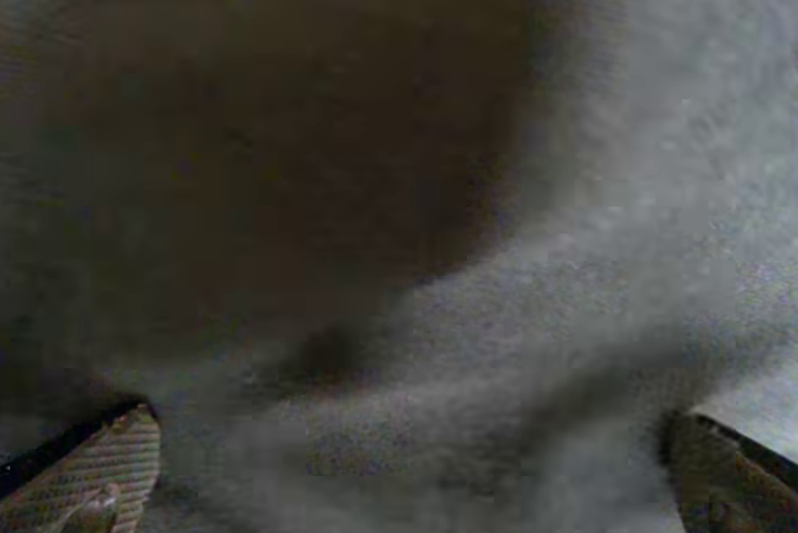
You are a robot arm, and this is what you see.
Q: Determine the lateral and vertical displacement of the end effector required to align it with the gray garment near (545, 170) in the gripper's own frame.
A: 2.1 centimetres right, then 4.4 centimetres up
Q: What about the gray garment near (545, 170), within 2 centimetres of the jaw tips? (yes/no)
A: no
